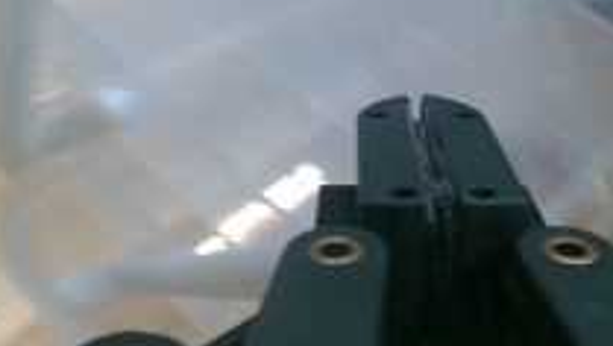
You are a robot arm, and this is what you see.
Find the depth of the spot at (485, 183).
Around 0.087 m.
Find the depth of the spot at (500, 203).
Around 0.082 m.
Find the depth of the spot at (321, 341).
Around 0.062 m.
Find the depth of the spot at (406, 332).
Around 0.085 m.
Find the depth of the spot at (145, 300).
Around 0.310 m.
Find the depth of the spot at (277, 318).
Around 0.066 m.
